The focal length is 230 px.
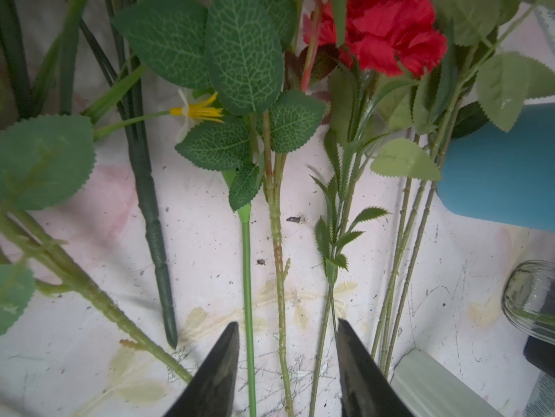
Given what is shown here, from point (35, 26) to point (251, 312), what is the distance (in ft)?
0.60

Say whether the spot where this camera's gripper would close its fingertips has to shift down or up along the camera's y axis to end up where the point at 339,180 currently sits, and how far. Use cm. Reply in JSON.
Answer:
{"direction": "up", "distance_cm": 6.7}

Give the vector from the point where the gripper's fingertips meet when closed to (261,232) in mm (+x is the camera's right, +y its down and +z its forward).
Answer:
(-16, -32, 73)

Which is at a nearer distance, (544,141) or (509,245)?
(544,141)

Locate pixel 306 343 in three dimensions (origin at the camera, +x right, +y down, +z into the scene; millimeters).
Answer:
(26, 111, 208)

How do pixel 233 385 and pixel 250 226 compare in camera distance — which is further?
pixel 250 226

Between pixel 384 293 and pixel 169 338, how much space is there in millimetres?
195

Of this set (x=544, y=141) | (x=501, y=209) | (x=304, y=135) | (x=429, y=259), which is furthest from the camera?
(x=429, y=259)

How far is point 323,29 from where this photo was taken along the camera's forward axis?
0.369ft

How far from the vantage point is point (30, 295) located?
0.10 meters

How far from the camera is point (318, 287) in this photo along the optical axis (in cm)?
20.1

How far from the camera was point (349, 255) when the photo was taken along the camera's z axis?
0.21 meters

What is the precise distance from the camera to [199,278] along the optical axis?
160mm

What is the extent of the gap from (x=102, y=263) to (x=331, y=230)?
0.14 m

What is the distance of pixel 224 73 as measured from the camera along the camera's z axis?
0.10 metres

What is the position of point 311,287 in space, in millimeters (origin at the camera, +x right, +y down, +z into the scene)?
(29, 62, 198)

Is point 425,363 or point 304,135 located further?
point 425,363

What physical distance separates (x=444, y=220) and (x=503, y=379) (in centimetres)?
37.9

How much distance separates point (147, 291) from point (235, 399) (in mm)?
113

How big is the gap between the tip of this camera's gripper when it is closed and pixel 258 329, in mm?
100

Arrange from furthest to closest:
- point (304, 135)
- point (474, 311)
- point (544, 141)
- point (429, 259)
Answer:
point (474, 311) > point (429, 259) > point (544, 141) > point (304, 135)

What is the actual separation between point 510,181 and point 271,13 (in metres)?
0.20

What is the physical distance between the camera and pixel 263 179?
144mm

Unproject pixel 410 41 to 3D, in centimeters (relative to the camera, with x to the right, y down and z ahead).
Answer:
(6.5, -7.6, 10.9)

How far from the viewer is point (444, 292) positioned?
277mm

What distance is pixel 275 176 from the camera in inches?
5.53

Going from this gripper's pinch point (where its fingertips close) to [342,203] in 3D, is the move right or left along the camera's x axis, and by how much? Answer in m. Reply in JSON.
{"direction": "right", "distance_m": 0.042}
